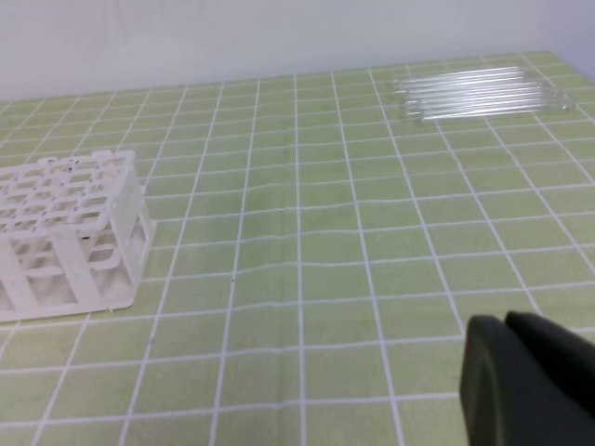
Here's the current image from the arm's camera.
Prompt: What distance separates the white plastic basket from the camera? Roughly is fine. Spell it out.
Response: Thirty-four centimetres.

